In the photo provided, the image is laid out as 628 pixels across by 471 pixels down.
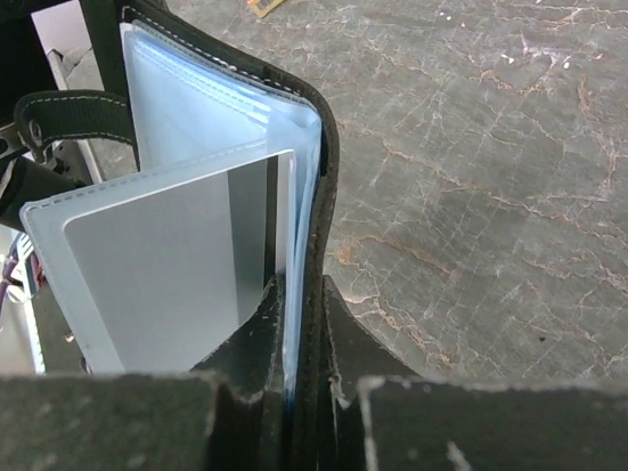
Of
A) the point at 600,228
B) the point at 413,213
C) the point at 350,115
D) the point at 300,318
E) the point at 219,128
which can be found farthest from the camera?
the point at 350,115

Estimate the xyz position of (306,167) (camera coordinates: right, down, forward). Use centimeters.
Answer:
(-0.2, -1.6, 11.3)

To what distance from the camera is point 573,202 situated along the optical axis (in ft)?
0.798

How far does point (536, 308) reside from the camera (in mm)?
235

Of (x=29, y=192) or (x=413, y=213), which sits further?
(x=29, y=192)

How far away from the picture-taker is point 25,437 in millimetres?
32

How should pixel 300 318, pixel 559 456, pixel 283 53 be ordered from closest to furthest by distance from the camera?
pixel 559 456, pixel 300 318, pixel 283 53

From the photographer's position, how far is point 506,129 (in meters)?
0.276

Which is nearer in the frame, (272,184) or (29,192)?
(272,184)

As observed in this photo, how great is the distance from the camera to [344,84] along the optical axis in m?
0.352

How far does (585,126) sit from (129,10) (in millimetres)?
225

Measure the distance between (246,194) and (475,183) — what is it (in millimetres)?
188

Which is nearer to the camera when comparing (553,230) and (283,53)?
(553,230)

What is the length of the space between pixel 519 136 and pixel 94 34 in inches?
8.50

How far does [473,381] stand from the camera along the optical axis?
237mm

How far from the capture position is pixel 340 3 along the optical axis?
1.270 ft

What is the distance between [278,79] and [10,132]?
11.3cm

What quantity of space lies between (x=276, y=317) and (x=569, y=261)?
182 mm

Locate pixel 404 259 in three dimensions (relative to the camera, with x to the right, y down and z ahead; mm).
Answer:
(51, 13, 280)

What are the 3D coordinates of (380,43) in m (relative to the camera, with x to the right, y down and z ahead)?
(0.047, -0.137, 0.349)

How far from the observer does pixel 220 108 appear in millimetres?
124

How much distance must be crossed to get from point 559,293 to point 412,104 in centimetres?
14.9

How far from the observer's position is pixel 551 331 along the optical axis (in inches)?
9.00
